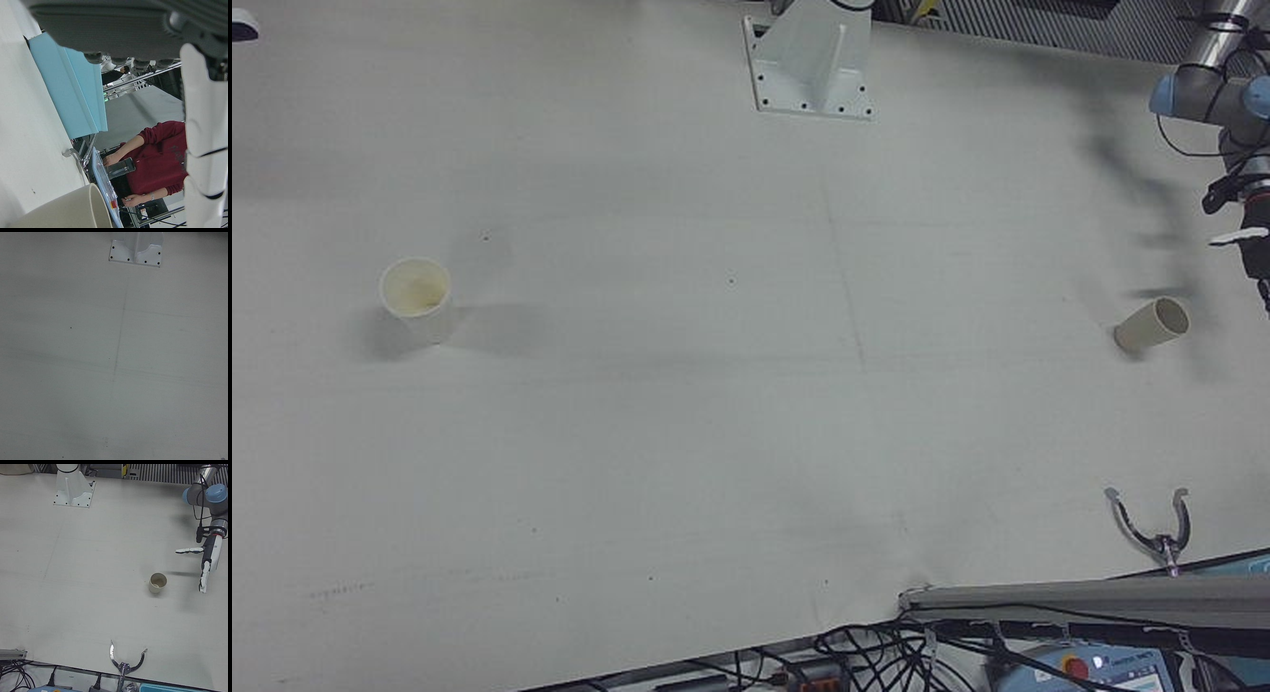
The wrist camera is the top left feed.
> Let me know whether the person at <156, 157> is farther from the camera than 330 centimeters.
no
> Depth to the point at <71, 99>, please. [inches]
24.6 inches
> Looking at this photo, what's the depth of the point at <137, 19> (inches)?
3.0 inches
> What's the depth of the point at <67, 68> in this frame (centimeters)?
59.9 centimeters
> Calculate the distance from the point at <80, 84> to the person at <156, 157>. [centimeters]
106.5 centimeters
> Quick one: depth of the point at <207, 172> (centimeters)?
10.2 centimeters
